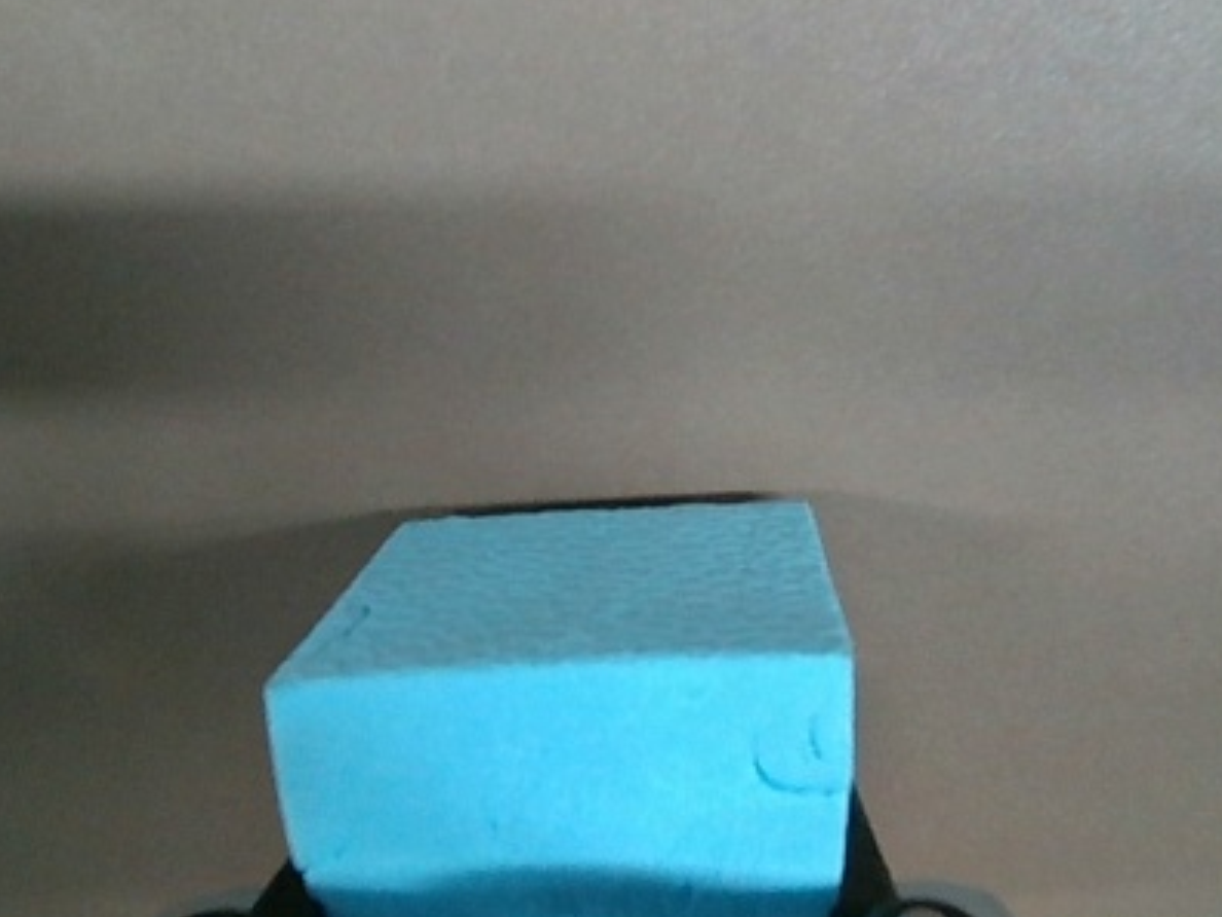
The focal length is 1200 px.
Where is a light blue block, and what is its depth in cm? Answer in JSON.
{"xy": [560, 733], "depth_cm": 11.2}
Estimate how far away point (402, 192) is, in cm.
16.9
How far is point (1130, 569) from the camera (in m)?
0.18
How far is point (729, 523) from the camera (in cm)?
15.7
